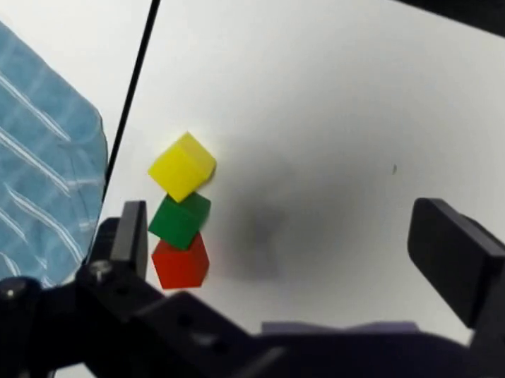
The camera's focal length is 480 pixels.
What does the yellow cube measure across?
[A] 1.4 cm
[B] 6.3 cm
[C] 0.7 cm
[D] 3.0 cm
[B] 6.3 cm

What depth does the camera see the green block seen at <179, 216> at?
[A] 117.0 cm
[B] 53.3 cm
[B] 53.3 cm

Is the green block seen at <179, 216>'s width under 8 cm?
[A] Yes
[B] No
[A] Yes

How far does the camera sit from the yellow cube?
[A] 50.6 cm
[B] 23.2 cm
[A] 50.6 cm

